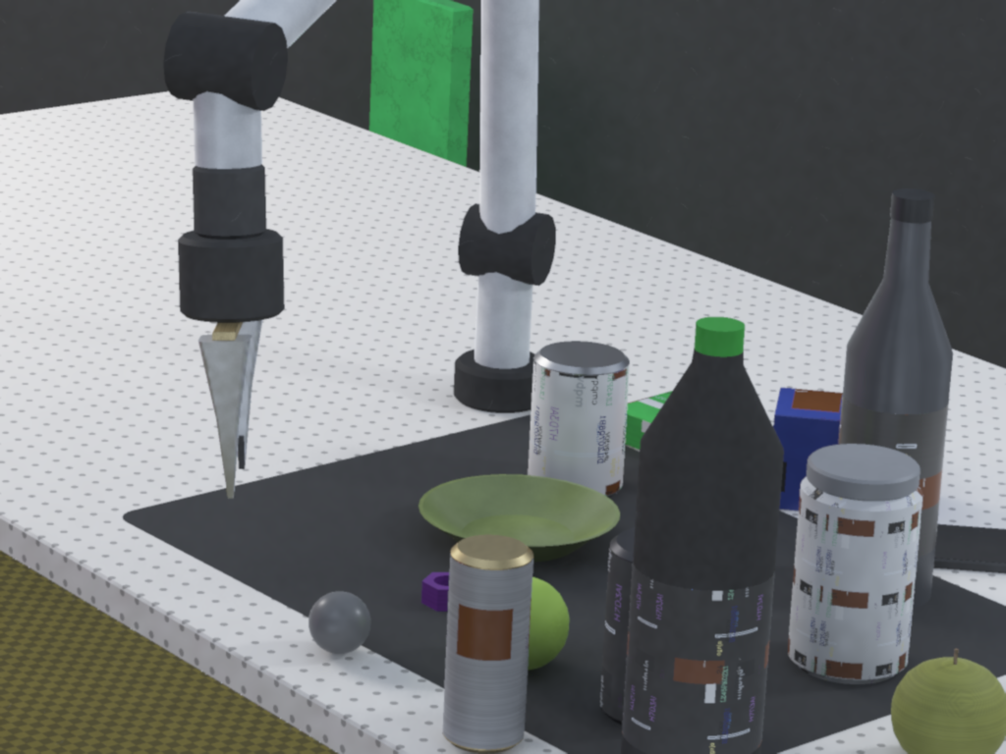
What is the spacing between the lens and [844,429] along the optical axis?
2.460 m

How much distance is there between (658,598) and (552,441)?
55.6cm

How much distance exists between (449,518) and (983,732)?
0.538 meters

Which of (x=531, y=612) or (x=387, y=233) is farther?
(x=387, y=233)

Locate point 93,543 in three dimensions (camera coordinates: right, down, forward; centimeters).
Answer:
(-30.1, 12.3, 253.0)

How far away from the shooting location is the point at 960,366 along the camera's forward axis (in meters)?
3.024

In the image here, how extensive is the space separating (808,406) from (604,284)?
57.9 centimetres

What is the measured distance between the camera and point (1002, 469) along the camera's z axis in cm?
277.4

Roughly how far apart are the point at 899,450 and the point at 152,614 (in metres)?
0.541

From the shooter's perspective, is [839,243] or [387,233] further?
[839,243]

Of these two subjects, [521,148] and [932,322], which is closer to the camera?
[932,322]

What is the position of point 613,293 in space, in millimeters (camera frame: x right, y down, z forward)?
(102, -78, 3185)

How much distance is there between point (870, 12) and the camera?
5.262m

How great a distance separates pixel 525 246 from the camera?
2.803m

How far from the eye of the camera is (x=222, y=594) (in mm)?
2449

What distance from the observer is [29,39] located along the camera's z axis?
17.834ft

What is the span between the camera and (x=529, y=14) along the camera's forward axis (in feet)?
8.990
